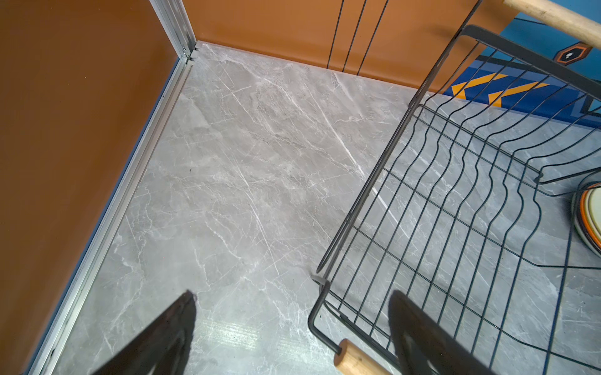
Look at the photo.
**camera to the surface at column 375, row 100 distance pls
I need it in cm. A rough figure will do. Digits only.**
45

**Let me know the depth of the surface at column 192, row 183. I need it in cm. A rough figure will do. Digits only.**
38

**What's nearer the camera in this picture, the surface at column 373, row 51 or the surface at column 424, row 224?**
surface at column 424, row 224

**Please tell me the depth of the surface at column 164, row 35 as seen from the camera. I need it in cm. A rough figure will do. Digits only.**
45

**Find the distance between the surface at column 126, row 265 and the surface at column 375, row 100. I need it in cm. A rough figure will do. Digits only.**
54

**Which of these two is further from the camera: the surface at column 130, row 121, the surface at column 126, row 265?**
surface at column 130, row 121

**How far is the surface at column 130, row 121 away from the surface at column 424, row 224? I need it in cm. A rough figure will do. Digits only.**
58

